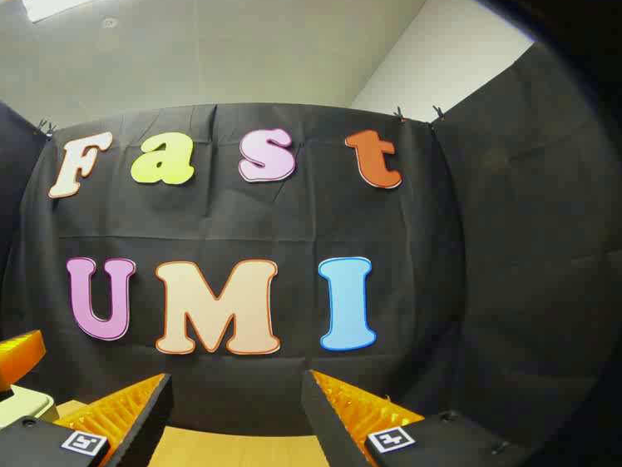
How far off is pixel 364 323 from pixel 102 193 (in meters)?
0.93

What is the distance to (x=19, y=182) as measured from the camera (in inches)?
23.34

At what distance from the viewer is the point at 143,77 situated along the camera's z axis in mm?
1534

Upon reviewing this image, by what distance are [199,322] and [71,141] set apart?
0.99 m

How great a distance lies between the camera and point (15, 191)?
1.874 feet

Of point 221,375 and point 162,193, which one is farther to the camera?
point 162,193

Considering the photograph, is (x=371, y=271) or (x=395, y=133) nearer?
(x=371, y=271)

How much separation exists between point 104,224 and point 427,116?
148.3cm

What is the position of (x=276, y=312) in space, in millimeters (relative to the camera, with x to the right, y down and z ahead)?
(-84, 229, 676)

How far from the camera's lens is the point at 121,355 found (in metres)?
0.56

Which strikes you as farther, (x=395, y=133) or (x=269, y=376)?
(x=395, y=133)

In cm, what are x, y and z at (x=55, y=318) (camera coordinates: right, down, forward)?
(-77.7, 27.6, 52.7)

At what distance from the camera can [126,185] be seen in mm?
727

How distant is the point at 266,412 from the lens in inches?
23.18

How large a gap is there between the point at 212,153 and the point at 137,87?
1.66 metres

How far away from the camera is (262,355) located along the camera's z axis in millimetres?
632

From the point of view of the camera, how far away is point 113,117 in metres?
0.83
